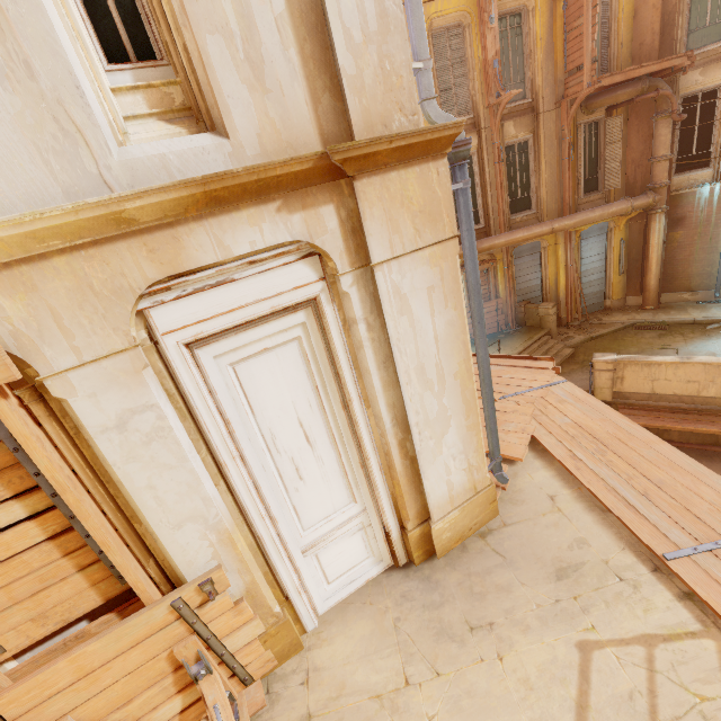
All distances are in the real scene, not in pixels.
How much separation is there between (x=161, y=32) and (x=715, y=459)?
594 inches

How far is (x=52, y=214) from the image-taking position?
2.11m

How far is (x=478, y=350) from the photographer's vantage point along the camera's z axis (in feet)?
14.4

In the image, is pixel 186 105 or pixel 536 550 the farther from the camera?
pixel 536 550

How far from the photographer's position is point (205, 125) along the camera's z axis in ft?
8.93

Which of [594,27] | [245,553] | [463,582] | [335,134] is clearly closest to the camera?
[335,134]

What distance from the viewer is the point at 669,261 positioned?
1502 cm

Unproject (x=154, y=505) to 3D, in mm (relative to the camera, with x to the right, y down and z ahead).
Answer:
(-1681, 1184, 2947)

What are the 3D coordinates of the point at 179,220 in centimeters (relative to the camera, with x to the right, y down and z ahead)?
(-127, -98, 253)

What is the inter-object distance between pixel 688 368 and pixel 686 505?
26.5 ft

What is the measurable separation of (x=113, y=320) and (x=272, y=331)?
1167 millimetres

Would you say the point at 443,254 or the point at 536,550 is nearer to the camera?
the point at 443,254

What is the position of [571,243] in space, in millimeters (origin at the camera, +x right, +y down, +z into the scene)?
(8565, -4728, 14617)

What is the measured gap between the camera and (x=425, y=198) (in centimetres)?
327

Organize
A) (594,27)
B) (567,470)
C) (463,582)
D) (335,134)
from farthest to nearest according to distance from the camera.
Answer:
(594,27) > (567,470) > (463,582) > (335,134)

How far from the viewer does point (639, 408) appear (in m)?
11.2

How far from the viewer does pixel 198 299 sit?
2791 millimetres

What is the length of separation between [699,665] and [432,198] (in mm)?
4750

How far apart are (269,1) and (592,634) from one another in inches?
240

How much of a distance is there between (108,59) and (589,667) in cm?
642

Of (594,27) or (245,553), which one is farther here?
(594,27)

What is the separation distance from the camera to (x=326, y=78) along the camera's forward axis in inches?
114

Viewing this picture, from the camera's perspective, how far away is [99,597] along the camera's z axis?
10.2ft
